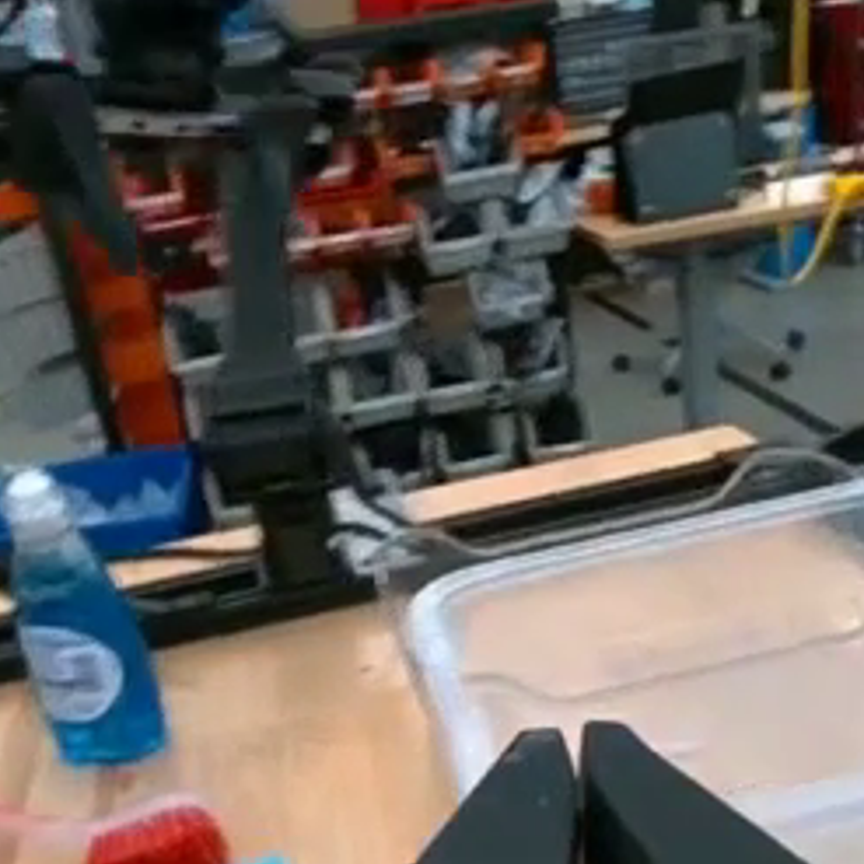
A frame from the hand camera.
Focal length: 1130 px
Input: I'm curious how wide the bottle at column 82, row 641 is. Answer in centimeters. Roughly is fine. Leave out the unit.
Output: 6
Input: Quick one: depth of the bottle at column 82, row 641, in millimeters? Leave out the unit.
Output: 608
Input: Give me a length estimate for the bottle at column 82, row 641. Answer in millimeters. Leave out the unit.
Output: 168
